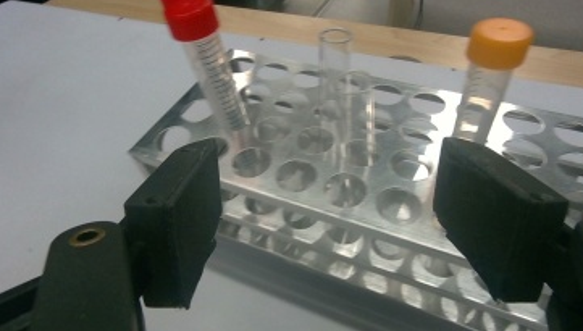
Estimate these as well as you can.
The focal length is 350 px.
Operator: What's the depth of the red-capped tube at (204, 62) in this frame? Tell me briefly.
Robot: The red-capped tube at (204, 62) sits about 0.155 m away.
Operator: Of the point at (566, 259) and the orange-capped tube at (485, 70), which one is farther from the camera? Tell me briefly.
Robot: The more distant is the orange-capped tube at (485, 70).
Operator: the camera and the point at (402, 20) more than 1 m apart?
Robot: yes
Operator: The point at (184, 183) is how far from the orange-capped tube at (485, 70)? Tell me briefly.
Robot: It's about 0.117 m.
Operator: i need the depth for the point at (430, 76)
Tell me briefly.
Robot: 0.319 m.
